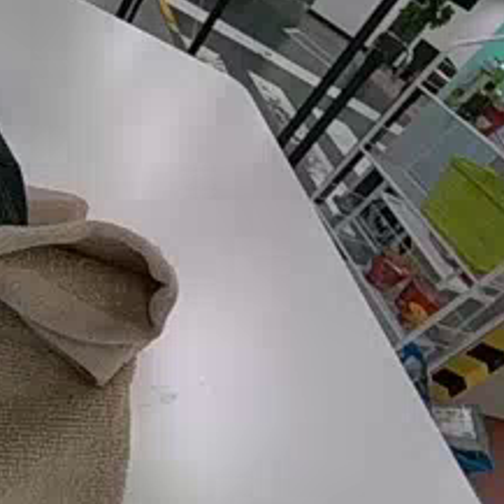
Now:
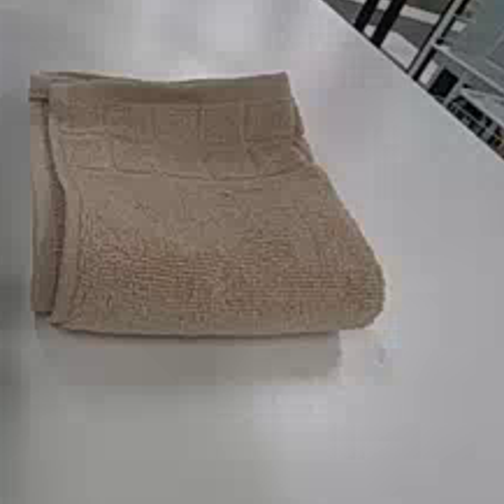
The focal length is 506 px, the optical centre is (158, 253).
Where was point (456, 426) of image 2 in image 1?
out of view
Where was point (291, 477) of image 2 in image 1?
out of view
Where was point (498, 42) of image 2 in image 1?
[417, 159]
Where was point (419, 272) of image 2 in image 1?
[212, 418]
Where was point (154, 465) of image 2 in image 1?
out of view
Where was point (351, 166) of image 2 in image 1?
[192, 279]
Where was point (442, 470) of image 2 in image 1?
out of view
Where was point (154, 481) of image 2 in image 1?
out of view
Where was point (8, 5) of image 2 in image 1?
out of view
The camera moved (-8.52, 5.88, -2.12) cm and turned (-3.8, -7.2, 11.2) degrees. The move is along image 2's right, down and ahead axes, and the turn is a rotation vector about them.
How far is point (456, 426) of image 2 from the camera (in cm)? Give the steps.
In image 1: out of view, so can't triangulate
Depth by eye ≈ 25.1 cm
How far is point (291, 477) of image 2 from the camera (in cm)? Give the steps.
In image 1: out of view, so can't triangulate
Depth by eye ≈ 20.5 cm
